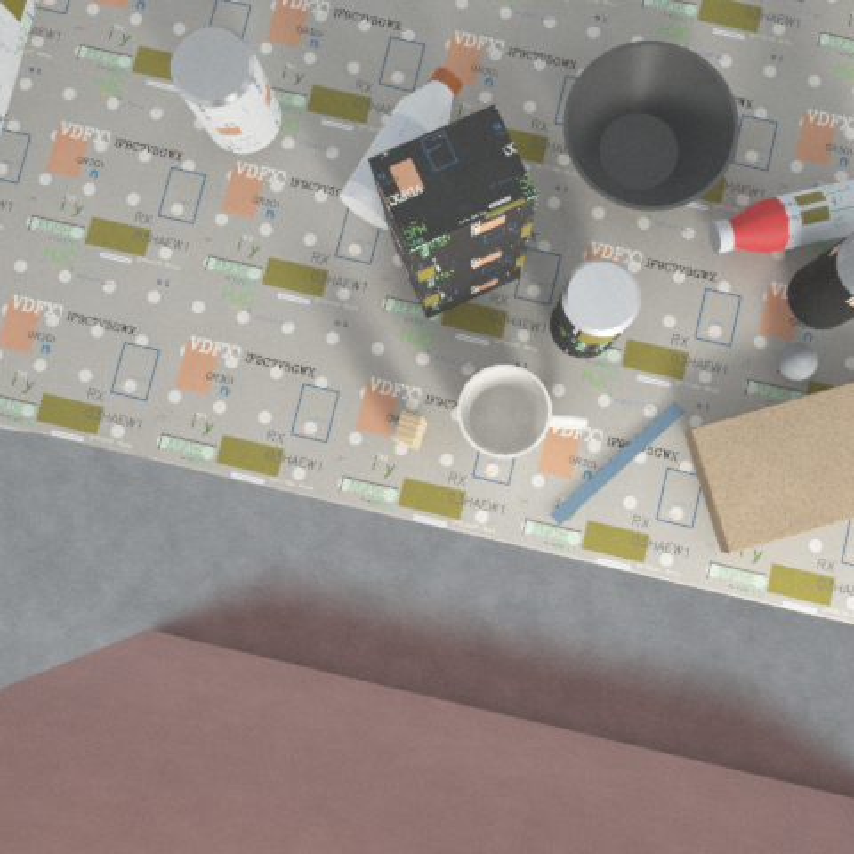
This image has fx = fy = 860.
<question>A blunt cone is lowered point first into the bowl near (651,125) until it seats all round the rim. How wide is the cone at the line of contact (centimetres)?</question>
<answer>15.3 centimetres</answer>
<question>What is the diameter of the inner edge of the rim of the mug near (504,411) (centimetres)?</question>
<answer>7.8 centimetres</answer>
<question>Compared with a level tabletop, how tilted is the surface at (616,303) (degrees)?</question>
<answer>0 degrees</answer>
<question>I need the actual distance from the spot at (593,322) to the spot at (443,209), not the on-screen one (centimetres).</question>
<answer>17.2 centimetres</answer>
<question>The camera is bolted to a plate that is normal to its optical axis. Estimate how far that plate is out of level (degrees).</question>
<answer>6 degrees</answer>
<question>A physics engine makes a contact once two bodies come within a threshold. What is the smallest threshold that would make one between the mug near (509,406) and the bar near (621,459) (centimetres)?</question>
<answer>4.9 centimetres</answer>
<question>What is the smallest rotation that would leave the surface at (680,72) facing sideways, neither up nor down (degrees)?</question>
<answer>32 degrees</answer>
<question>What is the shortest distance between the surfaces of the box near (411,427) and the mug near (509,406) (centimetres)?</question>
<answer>3.1 centimetres</answer>
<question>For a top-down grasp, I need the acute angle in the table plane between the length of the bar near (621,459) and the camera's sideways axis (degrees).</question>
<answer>41 degrees</answer>
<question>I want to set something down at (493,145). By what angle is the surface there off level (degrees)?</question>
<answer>0 degrees</answer>
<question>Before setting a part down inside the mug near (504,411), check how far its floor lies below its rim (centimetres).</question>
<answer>6.3 centimetres</answer>
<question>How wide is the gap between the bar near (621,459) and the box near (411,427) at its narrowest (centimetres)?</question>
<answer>14.0 centimetres</answer>
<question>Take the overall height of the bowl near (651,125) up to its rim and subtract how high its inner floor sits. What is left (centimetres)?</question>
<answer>5.9 centimetres</answer>
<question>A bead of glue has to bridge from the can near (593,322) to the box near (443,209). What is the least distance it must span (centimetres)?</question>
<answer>4.4 centimetres</answer>
